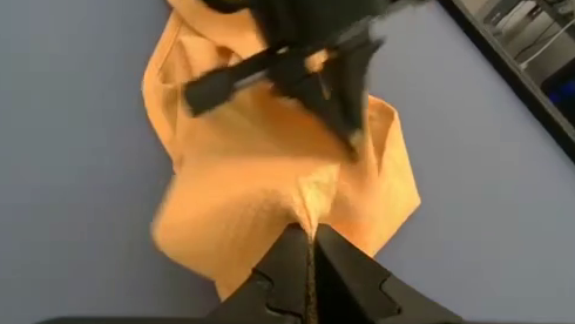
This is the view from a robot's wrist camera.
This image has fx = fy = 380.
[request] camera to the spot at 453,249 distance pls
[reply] Maybe 35.2 centimetres.
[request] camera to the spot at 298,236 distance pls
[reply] Maybe 9.3 centimetres.
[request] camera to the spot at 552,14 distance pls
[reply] Maybe 252.7 centimetres.
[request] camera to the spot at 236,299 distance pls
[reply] Maybe 6.1 centimetres.
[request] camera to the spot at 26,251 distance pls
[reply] Maybe 22.6 centimetres.
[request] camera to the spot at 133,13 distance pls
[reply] Maybe 36.0 centimetres.
